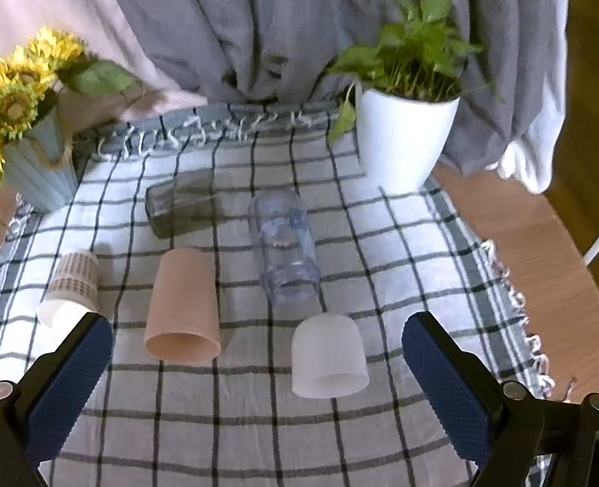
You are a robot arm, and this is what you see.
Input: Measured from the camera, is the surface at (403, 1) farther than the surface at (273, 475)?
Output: yes
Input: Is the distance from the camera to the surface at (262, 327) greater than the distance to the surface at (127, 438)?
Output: yes
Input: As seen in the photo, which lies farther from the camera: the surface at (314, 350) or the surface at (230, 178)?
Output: the surface at (230, 178)
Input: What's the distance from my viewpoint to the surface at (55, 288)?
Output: 0.309 m
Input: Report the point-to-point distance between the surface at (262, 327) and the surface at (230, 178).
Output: 0.242 m
